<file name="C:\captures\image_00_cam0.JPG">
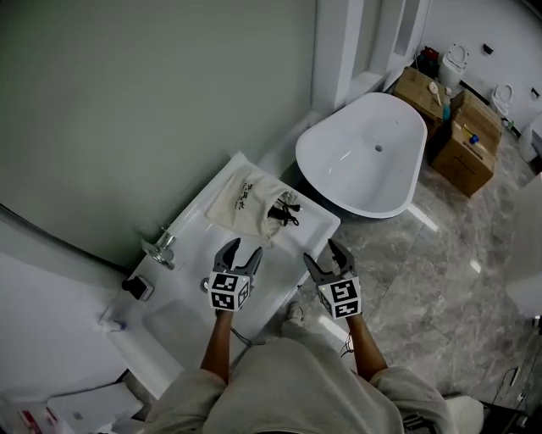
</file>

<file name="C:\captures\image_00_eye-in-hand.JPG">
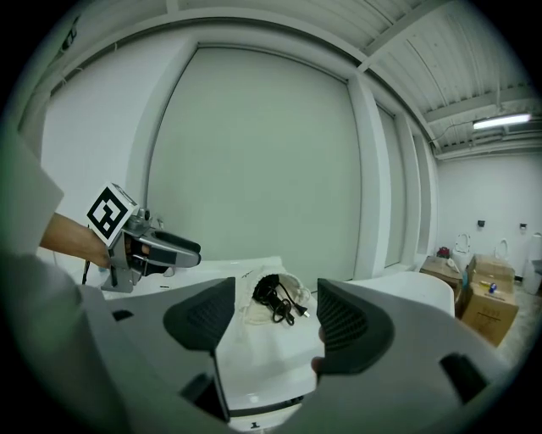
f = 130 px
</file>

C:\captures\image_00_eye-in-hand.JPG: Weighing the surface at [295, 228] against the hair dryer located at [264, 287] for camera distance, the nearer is the hair dryer located at [264, 287].
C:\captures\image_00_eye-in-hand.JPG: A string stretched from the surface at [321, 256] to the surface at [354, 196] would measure 58.5 centimeters.
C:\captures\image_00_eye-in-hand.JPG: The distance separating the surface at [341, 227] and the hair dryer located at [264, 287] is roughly 80.9 centimeters.
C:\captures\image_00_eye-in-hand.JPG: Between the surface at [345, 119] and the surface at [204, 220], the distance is 144.6 centimeters.
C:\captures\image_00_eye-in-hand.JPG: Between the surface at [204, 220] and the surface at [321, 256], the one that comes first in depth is the surface at [204, 220].
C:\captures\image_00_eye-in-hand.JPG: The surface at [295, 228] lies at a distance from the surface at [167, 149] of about 92.9 centimeters.
